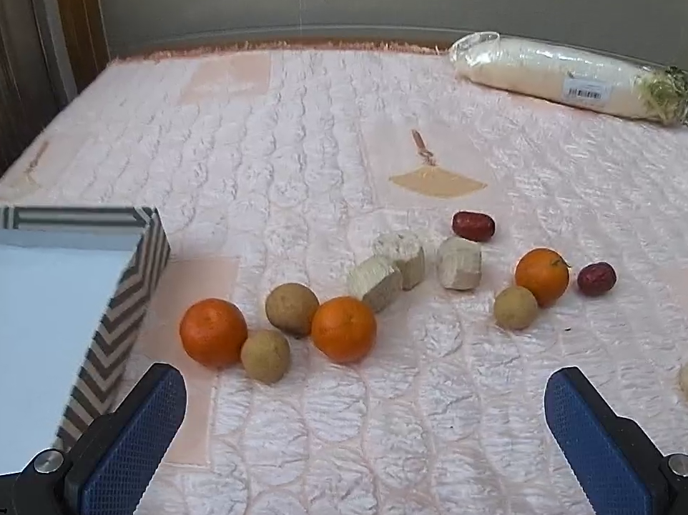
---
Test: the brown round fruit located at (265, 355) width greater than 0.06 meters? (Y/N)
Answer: N.
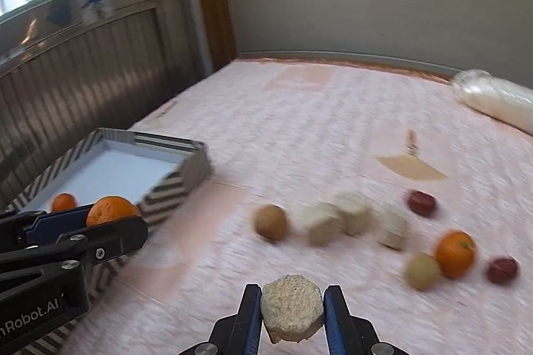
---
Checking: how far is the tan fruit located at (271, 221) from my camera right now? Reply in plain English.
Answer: Maybe 0.21 meters.
